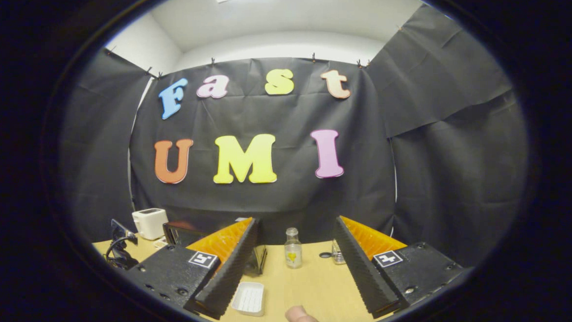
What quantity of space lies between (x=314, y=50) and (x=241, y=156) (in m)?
1.237

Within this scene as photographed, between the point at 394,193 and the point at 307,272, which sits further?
the point at 394,193

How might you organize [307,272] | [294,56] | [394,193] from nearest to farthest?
1. [307,272]
2. [394,193]
3. [294,56]

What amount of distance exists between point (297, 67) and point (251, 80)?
34.4 cm

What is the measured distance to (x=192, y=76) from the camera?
2.875 feet

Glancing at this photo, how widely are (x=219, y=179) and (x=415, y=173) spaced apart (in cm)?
104.5

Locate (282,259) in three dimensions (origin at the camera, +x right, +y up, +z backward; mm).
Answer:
(-20, -460, -532)

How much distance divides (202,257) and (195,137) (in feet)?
2.999

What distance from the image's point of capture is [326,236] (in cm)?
76.8

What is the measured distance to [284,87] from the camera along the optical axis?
89.5 cm

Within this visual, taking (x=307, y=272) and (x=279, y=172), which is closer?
(x=307, y=272)

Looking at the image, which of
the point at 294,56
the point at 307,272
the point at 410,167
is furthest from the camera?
the point at 294,56

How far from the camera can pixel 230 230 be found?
4.72 inches

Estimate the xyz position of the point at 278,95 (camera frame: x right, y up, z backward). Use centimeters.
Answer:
(-5.0, 45.3, -88.8)

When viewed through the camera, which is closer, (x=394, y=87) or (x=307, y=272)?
(x=307, y=272)

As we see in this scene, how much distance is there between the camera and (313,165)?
828 mm

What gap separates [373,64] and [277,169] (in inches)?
43.19

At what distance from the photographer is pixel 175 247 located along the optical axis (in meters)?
0.066

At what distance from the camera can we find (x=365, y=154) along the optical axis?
0.843 metres

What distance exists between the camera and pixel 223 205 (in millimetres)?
771

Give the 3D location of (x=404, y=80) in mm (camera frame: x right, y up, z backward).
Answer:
(658, 515, -577)

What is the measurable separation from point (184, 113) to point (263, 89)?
54.5cm

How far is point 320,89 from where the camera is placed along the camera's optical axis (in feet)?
2.956
